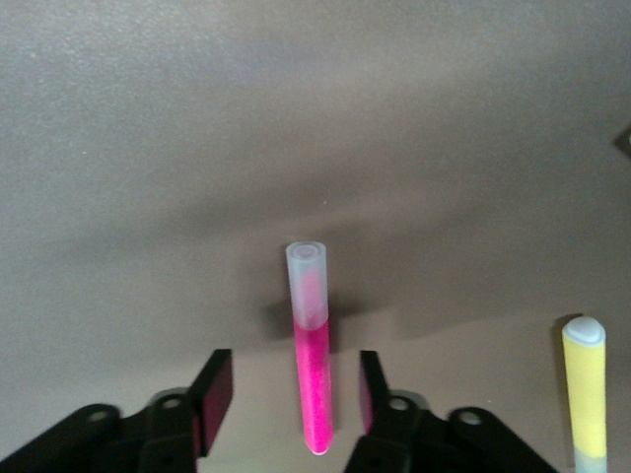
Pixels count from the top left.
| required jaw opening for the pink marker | 1.6 cm |
